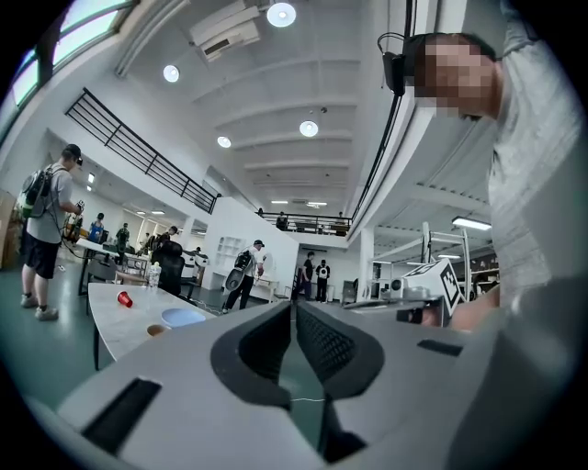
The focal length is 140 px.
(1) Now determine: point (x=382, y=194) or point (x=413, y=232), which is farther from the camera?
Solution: Of the pair point (x=382, y=194) and point (x=413, y=232), the one farther out is point (x=413, y=232).
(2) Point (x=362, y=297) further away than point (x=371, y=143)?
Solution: No
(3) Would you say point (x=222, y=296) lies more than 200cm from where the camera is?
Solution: Yes
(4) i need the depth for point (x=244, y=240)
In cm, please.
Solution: The range from the camera to point (x=244, y=240) is 470cm.
